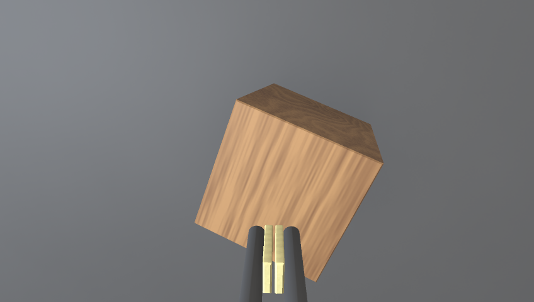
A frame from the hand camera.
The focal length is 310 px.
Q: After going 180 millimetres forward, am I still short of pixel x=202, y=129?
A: no
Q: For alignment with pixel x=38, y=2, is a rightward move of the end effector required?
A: no
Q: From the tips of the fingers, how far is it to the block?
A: around 22 millimetres
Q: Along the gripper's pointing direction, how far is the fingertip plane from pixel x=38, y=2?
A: around 101 millimetres
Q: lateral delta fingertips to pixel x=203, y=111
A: left: 38 millimetres
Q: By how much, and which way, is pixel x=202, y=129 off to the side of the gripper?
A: left: 40 millimetres
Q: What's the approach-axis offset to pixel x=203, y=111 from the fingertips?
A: around 79 millimetres
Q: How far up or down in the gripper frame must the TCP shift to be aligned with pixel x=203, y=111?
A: up: 24 millimetres
